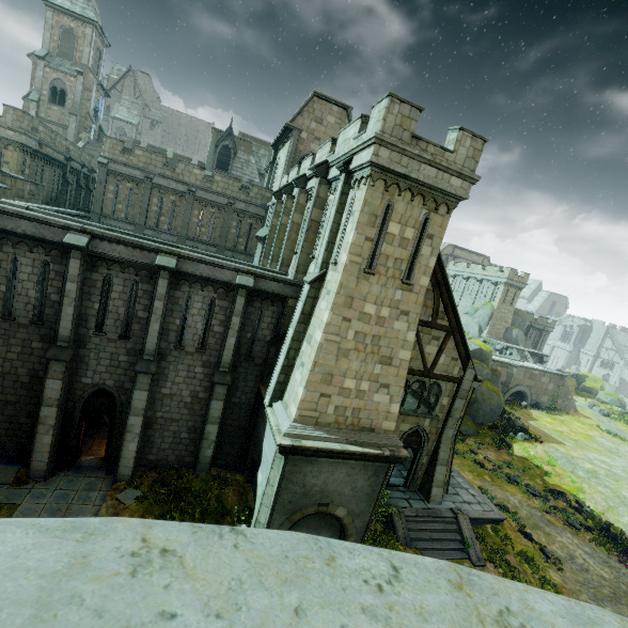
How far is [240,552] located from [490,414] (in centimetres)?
3694

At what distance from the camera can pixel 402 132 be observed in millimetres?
11292

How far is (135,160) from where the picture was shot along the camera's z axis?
2617 centimetres

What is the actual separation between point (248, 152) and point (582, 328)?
272 feet

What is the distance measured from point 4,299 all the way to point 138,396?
6204 millimetres

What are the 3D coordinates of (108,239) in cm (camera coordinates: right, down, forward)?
(-804, -289, 1322)

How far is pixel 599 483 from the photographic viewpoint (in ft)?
89.0

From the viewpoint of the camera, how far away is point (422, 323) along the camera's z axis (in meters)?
16.0

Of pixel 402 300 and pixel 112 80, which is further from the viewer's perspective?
pixel 112 80

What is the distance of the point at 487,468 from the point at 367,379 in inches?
763

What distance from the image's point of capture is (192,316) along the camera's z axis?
49.4 feet

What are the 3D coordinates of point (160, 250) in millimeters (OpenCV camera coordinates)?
(-6247, -2575, 13821)

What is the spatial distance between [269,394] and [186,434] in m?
5.10

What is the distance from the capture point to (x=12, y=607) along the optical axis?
34.4 inches

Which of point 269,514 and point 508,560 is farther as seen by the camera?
point 508,560

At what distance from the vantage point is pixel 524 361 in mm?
47077

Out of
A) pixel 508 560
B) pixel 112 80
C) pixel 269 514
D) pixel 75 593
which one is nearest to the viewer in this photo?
pixel 75 593

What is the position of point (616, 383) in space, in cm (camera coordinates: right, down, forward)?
(6439, 1498, 7422)

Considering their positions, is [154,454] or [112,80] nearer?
[154,454]

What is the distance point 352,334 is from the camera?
41.1ft

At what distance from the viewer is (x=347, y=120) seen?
27.5 m

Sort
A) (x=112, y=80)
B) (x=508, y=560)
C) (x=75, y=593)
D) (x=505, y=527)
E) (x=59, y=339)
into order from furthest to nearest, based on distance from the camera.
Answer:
(x=112, y=80), (x=505, y=527), (x=508, y=560), (x=59, y=339), (x=75, y=593)

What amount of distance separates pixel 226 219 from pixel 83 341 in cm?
1763
